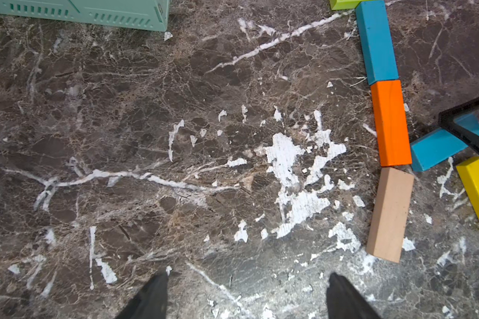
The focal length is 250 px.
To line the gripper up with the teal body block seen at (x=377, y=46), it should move 15 cm right and 5 cm up.
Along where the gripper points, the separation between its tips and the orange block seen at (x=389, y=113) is 20 cm.
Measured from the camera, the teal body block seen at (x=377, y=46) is 28 cm away.
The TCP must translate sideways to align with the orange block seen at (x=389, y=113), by 16 cm right.
